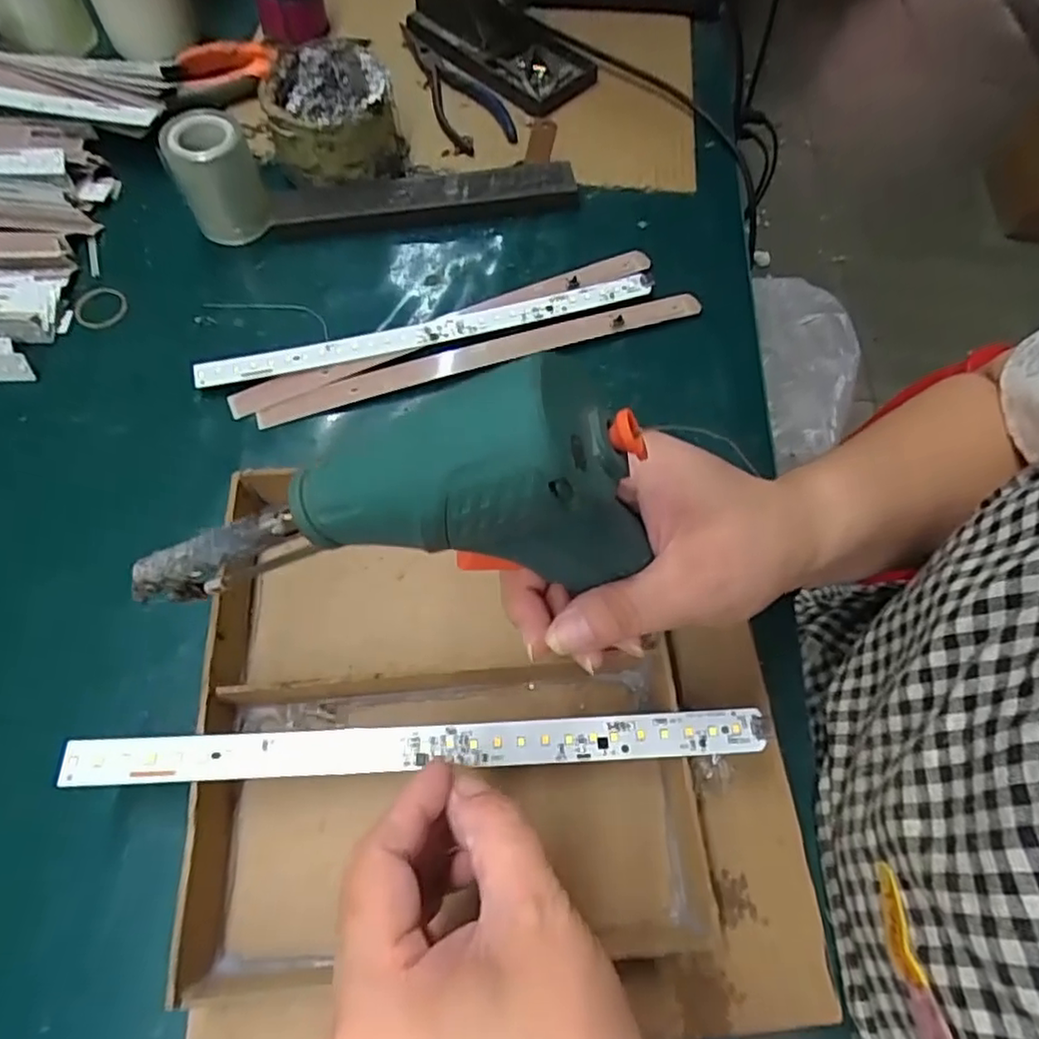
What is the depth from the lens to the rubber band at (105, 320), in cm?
41.9
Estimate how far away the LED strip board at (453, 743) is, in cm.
27.2
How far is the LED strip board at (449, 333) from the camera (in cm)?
40.4
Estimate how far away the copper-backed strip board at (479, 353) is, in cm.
40.2
